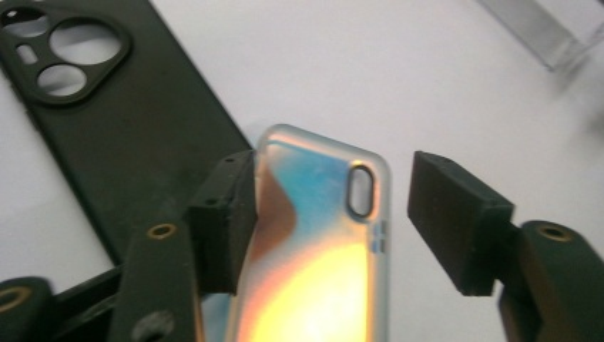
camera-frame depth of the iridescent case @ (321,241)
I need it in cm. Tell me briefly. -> Somewhere near 15.6 cm.
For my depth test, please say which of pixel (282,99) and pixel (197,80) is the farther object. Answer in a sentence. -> Pixel (282,99) is the farther one.
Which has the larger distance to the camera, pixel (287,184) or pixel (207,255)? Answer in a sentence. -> Pixel (287,184) is the farther one.
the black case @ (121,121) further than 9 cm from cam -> yes
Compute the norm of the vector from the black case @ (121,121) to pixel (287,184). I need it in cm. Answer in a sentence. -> My estimate is 8.3 cm.
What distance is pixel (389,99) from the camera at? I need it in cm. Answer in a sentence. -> I'd say 21.7 cm.
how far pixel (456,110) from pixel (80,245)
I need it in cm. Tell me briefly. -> Somewhere around 24.8 cm.
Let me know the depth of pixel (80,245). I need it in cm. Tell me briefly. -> Roughly 12.6 cm from the viewpoint.
